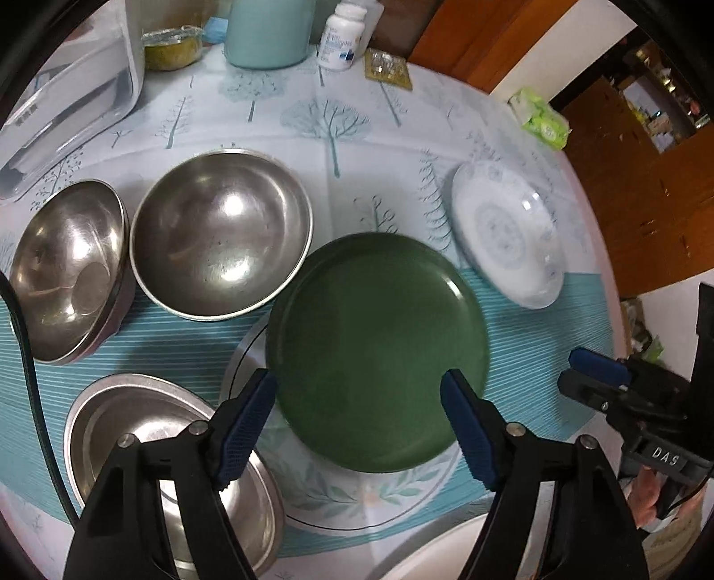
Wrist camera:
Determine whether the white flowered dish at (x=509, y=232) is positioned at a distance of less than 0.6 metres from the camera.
Yes
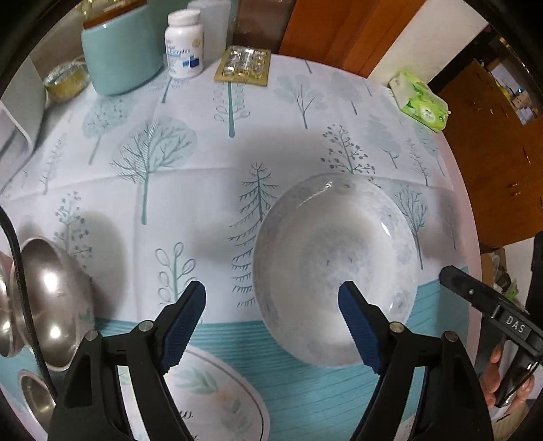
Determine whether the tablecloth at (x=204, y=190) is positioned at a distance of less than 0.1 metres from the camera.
No
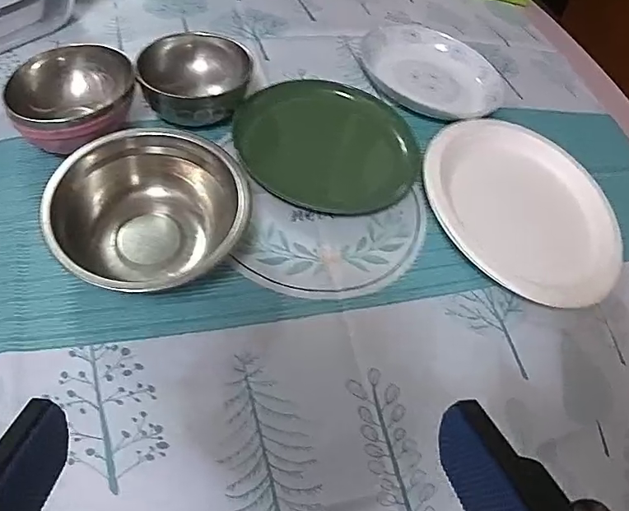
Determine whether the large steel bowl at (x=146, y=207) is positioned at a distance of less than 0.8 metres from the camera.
Yes
